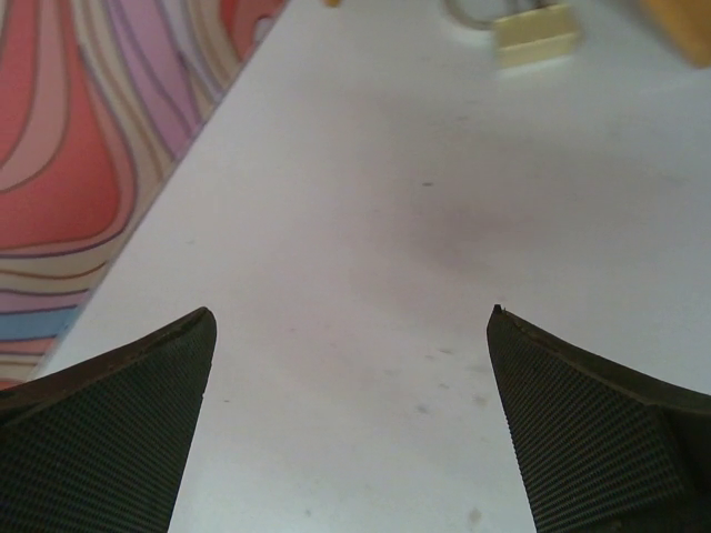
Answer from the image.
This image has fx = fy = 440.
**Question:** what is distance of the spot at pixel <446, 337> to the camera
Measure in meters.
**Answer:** 0.276 meters

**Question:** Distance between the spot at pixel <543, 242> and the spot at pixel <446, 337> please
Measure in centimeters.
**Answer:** 8.7 centimeters

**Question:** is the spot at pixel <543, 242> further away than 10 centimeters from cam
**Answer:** yes

